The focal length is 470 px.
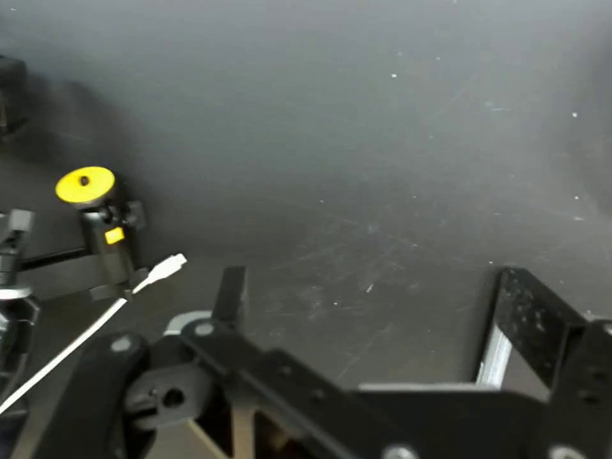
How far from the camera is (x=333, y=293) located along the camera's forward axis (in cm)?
36.8

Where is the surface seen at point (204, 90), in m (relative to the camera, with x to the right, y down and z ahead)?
(-0.066, -0.090, 0.302)

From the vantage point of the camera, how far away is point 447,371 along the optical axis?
0.401 metres

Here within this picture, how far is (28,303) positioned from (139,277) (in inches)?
3.56

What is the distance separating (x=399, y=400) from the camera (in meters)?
0.094

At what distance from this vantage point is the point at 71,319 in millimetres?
379

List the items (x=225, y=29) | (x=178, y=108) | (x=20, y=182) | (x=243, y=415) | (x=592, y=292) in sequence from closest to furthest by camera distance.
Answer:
(x=243, y=415), (x=225, y=29), (x=178, y=108), (x=20, y=182), (x=592, y=292)

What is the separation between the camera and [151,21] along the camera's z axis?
0.284 meters

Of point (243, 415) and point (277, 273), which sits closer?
point (243, 415)

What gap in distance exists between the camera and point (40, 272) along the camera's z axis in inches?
11.41

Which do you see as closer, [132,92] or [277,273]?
[132,92]

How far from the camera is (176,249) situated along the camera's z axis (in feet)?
1.153

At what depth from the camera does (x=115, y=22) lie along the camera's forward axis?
0.284 meters

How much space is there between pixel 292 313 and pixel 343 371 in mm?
73

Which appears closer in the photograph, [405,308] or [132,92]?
[132,92]

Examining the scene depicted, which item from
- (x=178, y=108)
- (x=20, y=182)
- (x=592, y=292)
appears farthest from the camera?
(x=592, y=292)

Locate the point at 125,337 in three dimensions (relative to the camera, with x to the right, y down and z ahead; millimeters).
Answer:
(-41, 25, 105)

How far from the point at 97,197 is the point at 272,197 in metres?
0.116

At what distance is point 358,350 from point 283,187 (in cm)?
15.6

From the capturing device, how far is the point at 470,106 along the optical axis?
1.009 ft

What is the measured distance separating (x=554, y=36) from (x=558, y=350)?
0.235 m

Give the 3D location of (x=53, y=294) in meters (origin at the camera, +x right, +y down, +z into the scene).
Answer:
(-0.165, 0.043, 0.299)

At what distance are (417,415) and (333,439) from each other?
0.024 meters
